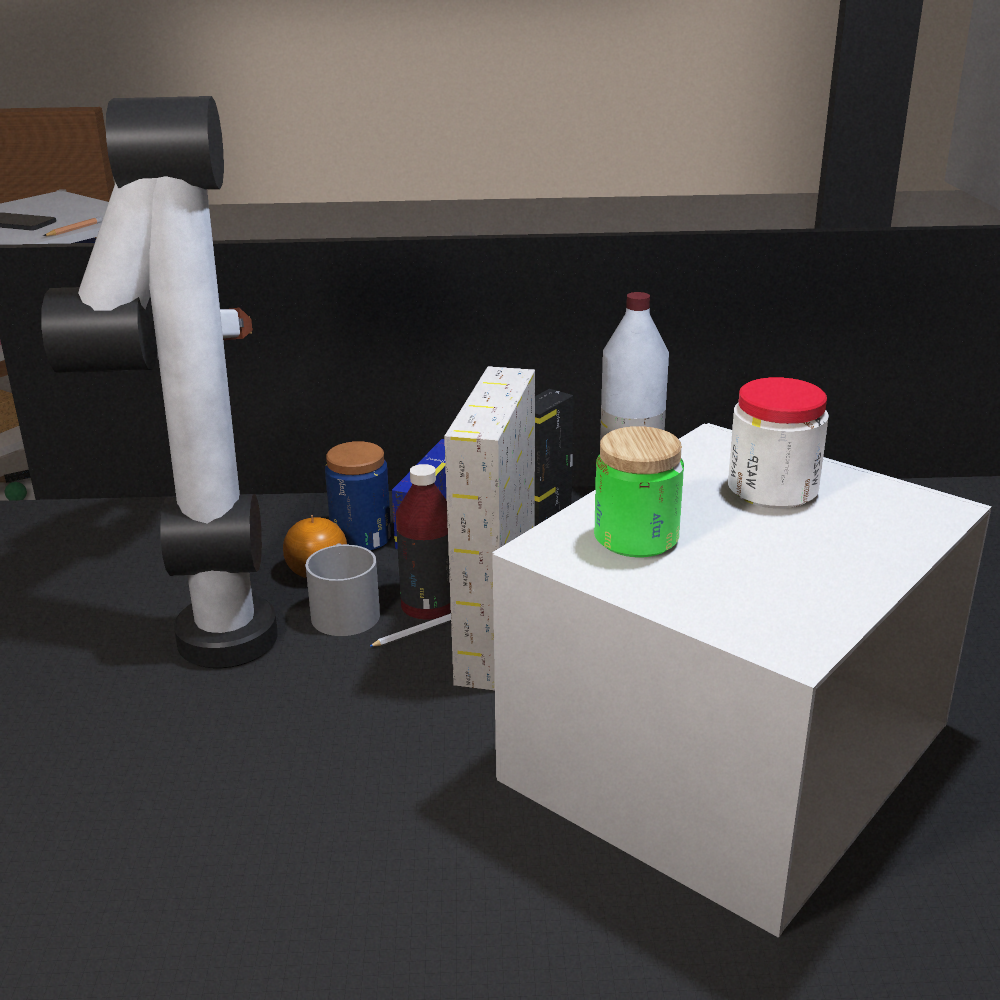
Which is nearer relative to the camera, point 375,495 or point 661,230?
point 375,495

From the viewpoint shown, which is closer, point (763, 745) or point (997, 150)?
point (763, 745)

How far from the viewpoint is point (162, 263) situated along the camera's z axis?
1189 millimetres

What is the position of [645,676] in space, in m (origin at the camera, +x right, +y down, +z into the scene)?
(0.122, 0.148, 0.989)

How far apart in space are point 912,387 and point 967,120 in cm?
440.0

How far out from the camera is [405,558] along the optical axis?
1.406 m

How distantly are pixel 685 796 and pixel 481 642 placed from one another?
0.339 meters

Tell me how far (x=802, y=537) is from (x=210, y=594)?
2.153 ft

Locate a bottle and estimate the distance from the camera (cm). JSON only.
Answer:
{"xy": [423, 547], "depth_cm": 138.9}

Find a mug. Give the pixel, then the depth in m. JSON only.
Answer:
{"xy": [343, 597], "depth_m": 1.382}

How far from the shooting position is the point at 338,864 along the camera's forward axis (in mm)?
1081

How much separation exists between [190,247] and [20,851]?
60.3cm

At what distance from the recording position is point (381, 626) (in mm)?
1424

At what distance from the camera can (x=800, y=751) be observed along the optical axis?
91.0 cm

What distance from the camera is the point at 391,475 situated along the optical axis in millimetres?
2088

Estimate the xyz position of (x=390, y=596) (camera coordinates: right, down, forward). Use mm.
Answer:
(-137, 121, 1483)

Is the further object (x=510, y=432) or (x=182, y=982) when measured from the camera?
(x=510, y=432)

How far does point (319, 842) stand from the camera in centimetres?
110.6

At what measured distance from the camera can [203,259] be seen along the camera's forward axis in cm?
120.1
